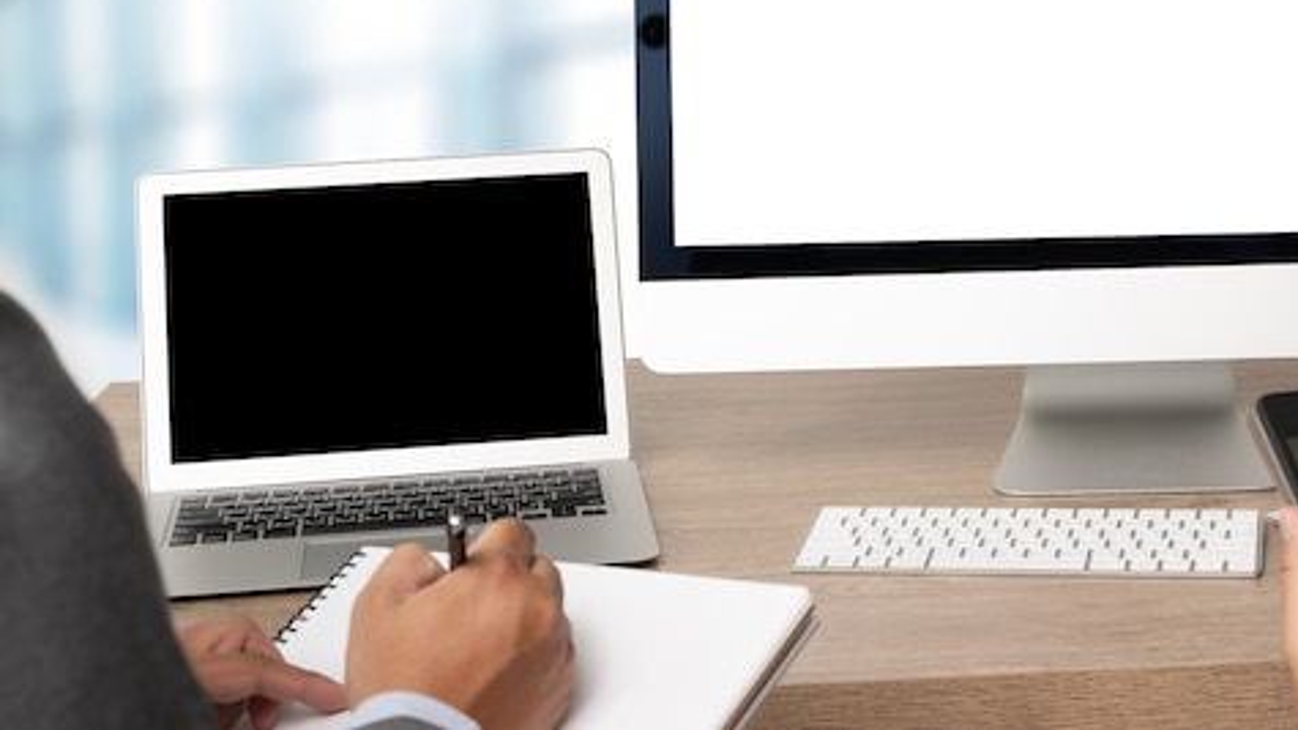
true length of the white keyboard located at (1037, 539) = 0.9 ft
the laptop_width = 1.0 ft
